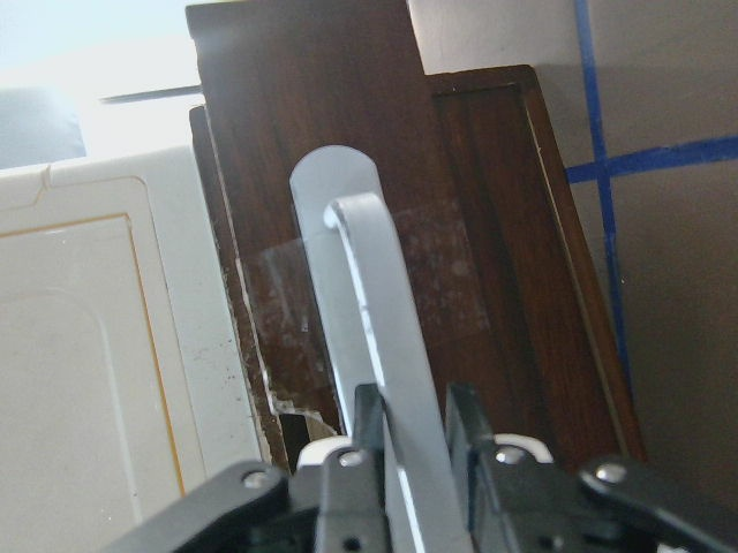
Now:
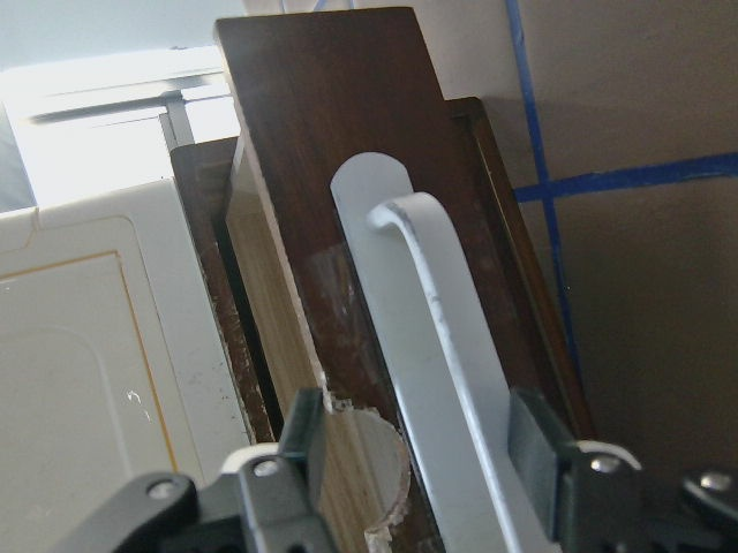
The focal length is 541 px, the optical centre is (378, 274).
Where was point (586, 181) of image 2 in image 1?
[650, 157]
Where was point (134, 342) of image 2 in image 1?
[139, 311]
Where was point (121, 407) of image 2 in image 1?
[121, 378]
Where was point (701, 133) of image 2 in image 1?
out of view
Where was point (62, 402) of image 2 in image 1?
[61, 369]
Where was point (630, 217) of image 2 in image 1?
[701, 199]
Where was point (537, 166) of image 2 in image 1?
[594, 141]
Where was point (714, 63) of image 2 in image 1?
out of view
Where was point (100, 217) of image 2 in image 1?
[113, 177]
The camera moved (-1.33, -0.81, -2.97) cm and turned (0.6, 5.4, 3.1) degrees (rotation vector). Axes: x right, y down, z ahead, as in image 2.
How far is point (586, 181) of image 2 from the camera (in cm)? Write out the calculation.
Match in image 1: (650, 157)
Lens distortion: small
Without the rotation = (650, 157) rotated by (-0.6, -5.4, -3.1) degrees = (582, 155)
Parallax in y = 155 - 181 = -26 px
Pixels from centre = 155 - 274 = -119 px
Depth = (focal length * move down - pixels from centre * move ahead) / parallax = (541 * (-0.81) - (-119) * (-2.97)) / (-26) = (-438.21 - 353.43) / (-26) = -791.64 / (-26) = 30.4 cm
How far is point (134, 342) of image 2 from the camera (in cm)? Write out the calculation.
Match in image 1: (139, 311)
Lens distortion: small
Without the rotation = (139, 311) rotated by (-0.6, -5.4, -3.1) degrees = (78, 334)
Parallax in x = 78 - 134 = -56 px
Pixels from centre = 78 - 378 = -300 px
Depth = (focal length * move right - pixels from centre * move ahead) / parallax = (541 * (-1.33) - (-300) * (-2.97)) / (-56) = (-719.53 - 891) / (-56) = -1610.53 / (-56) = 28.8 cm
